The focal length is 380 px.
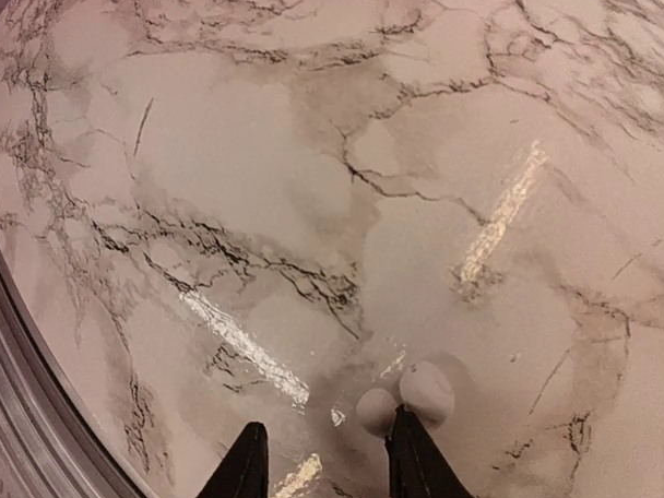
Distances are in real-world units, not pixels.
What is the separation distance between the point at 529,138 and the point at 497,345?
6.6 cm

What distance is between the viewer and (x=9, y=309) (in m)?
0.17

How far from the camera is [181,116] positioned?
5.68 inches

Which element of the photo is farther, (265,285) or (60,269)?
(60,269)

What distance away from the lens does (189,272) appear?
0.13 m

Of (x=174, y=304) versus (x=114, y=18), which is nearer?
(x=174, y=304)

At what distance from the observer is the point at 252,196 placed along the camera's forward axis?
129mm

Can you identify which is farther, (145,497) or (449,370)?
(145,497)

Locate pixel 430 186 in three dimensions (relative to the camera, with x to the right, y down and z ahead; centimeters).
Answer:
(3.1, -1.9, 11.3)

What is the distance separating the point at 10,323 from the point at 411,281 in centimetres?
22.8

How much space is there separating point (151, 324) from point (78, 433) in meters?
0.08

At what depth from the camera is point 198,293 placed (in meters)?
0.13

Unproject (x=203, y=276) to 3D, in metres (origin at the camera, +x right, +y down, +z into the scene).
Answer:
(-0.046, 0.010, 0.130)

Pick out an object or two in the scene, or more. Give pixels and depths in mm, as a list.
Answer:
- small white earbud [425,390]: 105 mm

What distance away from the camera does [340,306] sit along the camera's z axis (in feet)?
0.38

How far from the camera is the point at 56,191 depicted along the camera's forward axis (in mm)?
163

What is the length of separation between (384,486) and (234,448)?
5.8cm

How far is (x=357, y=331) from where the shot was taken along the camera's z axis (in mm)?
113
